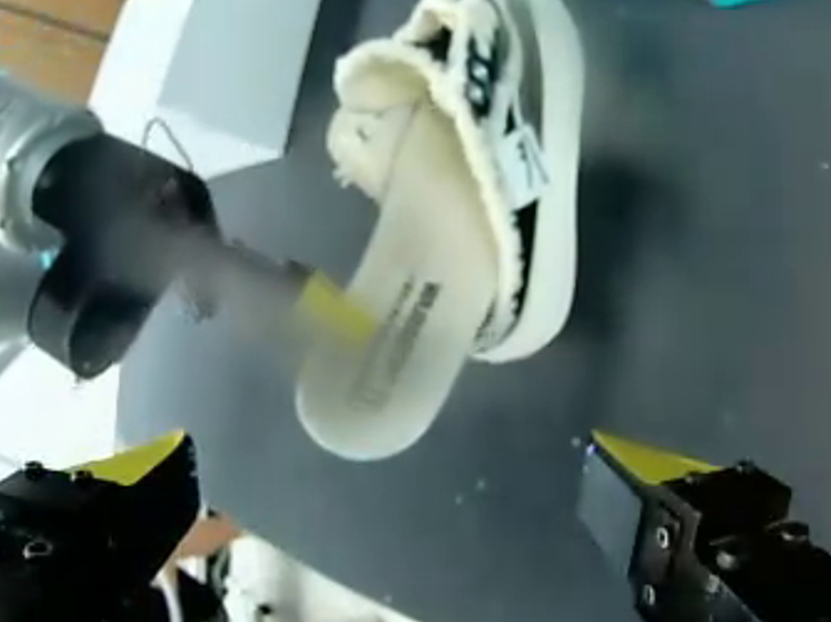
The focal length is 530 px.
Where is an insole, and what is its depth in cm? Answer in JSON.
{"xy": [373, 397], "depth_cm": 22.9}
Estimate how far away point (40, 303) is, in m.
0.203
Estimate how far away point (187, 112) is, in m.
0.424
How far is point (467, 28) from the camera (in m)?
0.245
